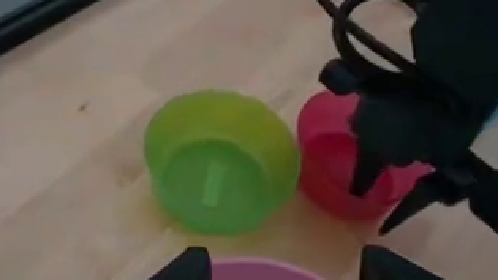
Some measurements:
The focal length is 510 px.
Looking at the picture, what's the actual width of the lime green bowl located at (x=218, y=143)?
12.3 cm or so.
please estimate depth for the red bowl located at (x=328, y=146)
46.1 cm, roughly.
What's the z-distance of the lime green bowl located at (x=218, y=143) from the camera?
Approximately 44.3 cm.
